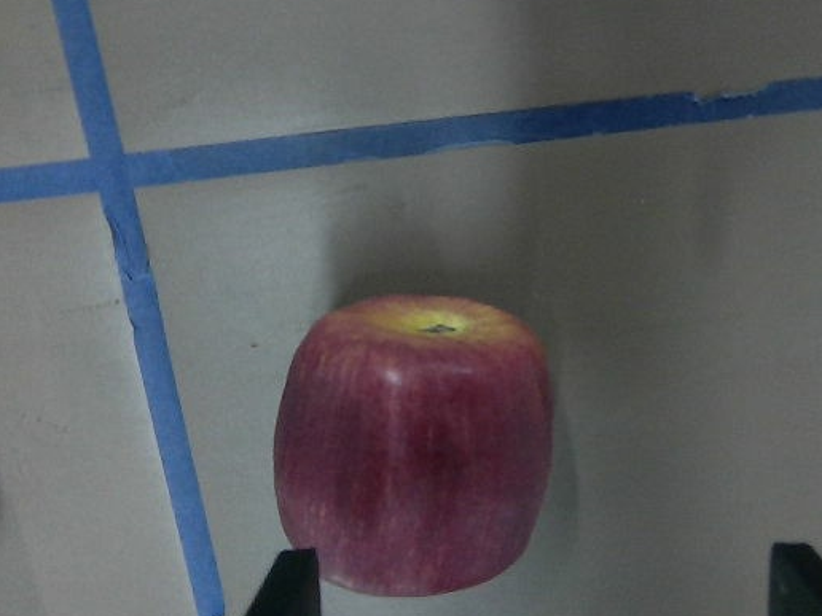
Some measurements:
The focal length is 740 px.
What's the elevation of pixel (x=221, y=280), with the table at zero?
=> approximately 0.0 cm
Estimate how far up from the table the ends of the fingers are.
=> approximately 8.7 cm
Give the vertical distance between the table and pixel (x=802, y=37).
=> approximately 0.0 cm
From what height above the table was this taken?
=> approximately 22.7 cm
